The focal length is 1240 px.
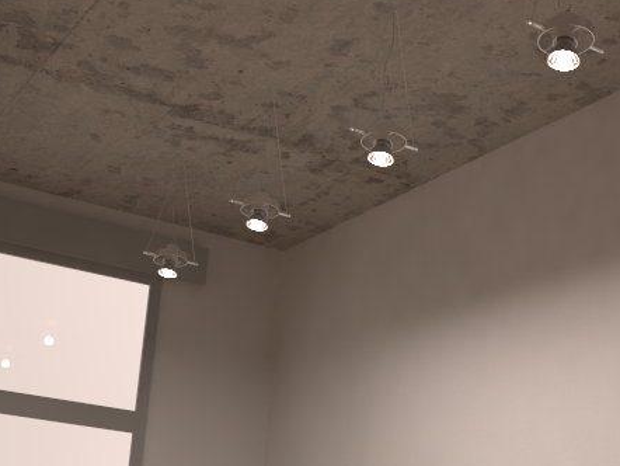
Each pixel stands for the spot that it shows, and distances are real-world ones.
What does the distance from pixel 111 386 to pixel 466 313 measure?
183cm

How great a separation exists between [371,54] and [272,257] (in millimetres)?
2250

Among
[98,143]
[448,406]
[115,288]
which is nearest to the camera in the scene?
[448,406]

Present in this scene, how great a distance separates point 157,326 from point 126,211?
0.54 metres

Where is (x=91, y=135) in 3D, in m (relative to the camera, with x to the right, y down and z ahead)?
(-0.83, -0.36, 4.97)

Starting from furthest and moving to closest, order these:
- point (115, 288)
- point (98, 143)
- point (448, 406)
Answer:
point (115, 288)
point (98, 143)
point (448, 406)

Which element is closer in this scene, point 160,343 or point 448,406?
point 448,406

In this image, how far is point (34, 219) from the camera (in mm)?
5581

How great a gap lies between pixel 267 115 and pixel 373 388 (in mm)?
1227

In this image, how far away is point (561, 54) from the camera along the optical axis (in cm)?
287

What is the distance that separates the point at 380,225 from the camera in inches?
210

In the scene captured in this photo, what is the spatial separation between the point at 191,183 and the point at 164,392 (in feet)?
3.32

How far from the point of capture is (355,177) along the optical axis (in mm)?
5105

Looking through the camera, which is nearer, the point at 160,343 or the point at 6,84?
the point at 6,84

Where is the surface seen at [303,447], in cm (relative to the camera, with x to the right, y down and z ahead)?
(-3, 96, 553)

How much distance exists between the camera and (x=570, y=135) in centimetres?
426

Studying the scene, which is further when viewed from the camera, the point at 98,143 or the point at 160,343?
the point at 160,343

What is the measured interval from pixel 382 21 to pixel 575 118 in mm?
847

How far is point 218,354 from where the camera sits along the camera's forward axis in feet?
19.3

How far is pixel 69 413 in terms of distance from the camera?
5.48 m

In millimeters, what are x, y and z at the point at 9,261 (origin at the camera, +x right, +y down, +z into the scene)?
(-1292, 135, 5530)

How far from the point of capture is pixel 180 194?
5.53 meters

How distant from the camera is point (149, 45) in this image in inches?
164
